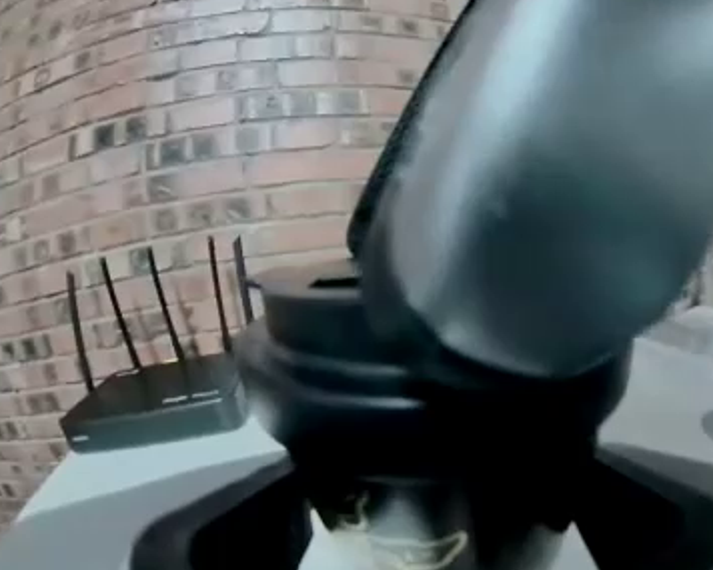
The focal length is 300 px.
Which is closer to where the photo was taken from, the spot at pixel (153, 213) or the spot at pixel (685, 381)?
Answer: spot at pixel (685, 381)
Is it more than 90 cm from the camera to the spot at pixel (417, 31)? (Y/N)
Answer: N
From this vantage point, how far off is the spot at pixel (211, 117) in centimetres? Digits only.
Answer: 51
